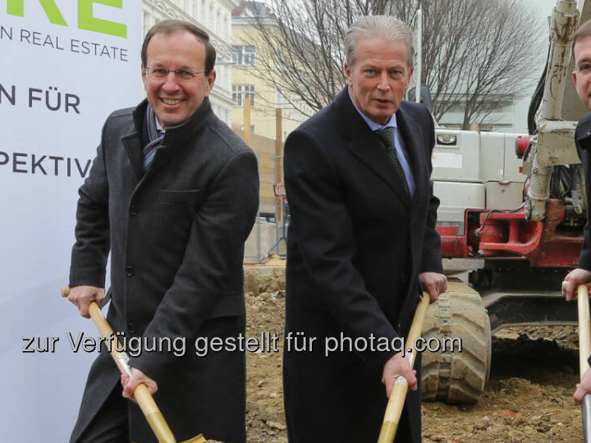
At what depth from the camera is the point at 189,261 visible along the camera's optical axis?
299cm

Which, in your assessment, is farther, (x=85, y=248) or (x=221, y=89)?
(x=221, y=89)

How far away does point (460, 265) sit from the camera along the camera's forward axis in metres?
7.75

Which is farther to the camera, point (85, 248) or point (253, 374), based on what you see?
point (253, 374)

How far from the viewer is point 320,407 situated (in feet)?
10.6

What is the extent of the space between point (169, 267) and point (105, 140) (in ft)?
1.71

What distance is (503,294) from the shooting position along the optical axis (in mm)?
7512

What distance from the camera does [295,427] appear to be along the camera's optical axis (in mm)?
3269

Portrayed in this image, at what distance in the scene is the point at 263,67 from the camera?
20.7 meters

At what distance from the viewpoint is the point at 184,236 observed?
10.1 feet

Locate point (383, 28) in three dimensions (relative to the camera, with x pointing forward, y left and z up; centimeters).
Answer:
(310, -27, 60)

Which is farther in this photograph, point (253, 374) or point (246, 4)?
point (246, 4)

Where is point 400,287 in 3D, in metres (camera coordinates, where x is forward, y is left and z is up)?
(3.29, -0.35, -0.22)

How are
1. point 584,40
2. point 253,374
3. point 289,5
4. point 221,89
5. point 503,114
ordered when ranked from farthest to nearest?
point 221,89
point 503,114
point 289,5
point 253,374
point 584,40

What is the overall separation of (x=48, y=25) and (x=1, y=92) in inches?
12.8

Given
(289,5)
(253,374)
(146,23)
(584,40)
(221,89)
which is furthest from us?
(221,89)

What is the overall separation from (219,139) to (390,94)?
1.82ft

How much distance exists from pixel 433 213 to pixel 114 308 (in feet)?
3.97

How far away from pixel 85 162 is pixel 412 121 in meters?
1.26

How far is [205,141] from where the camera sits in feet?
10.2

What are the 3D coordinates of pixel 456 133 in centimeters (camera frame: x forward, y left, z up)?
(794, -129, 70)

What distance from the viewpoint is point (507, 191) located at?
7964 mm

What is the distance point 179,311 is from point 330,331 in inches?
21.8
